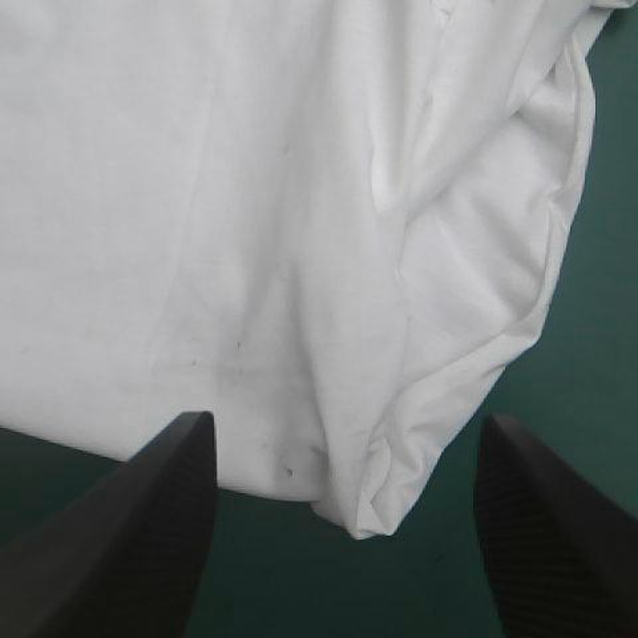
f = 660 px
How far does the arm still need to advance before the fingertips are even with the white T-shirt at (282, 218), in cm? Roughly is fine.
Around 16 cm forward.

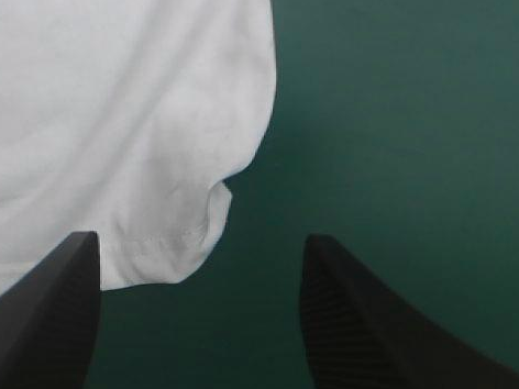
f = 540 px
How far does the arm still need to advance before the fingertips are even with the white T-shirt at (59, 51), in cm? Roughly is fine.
Around 12 cm forward.

